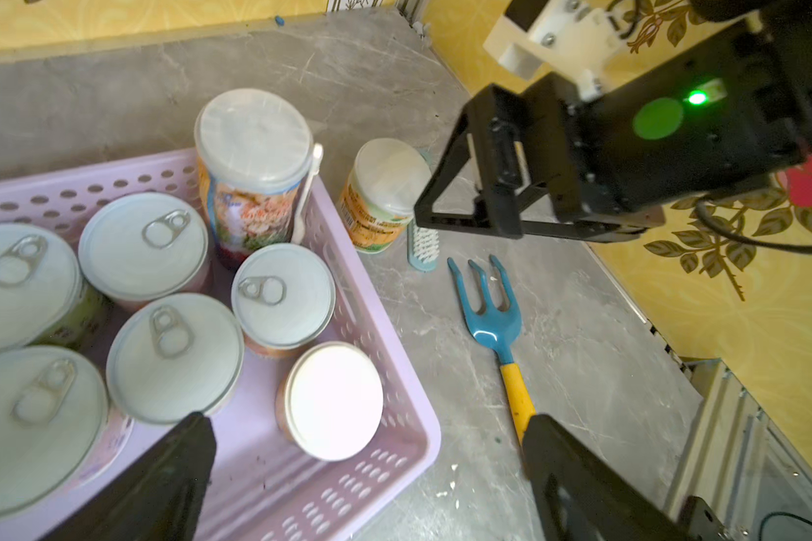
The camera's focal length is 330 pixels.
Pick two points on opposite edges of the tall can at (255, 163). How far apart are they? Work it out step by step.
True size ≈ 10.1 cm
Opposite edges: (248, 88), (264, 246)
Apparent size = √((264 - 248)² + (246 - 88)²) = 159 px
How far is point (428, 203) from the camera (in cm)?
20.9
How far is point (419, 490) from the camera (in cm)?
27.7
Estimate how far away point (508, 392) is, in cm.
33.3
